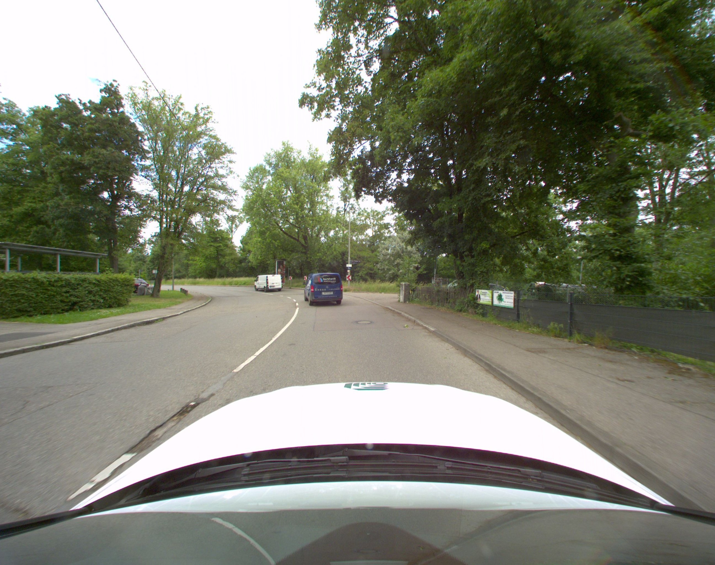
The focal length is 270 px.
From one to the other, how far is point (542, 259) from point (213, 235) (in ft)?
198

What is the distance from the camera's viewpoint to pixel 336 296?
14706 mm

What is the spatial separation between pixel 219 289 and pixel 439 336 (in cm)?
3951

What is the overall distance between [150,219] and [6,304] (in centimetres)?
1370

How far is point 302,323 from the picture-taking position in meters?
9.09

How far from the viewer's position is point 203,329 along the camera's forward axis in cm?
856

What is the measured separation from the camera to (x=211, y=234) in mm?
57054

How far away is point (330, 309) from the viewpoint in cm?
1332

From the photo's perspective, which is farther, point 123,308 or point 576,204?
point 123,308

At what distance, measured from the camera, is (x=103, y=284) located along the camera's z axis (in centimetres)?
1296

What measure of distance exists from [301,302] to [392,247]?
15.7 m

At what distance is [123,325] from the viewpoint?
9.25 meters

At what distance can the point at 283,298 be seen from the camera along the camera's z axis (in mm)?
21642

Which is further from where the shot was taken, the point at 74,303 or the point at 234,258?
the point at 234,258

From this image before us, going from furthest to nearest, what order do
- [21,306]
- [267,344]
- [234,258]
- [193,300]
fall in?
[234,258] > [193,300] > [21,306] > [267,344]

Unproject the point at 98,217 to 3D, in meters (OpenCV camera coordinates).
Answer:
(-18.50, -4.40, 18.72)

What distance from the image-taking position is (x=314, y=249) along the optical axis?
125 feet

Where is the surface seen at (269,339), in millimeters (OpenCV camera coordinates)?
(-2325, 1446, 6684)

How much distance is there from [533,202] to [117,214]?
25.3 meters

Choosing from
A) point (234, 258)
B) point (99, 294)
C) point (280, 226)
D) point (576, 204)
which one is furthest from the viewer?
point (234, 258)

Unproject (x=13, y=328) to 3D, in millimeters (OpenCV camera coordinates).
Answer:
(-10870, 1478, 8343)

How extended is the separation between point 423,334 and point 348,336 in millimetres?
1930

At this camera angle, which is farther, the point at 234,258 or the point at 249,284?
the point at 234,258
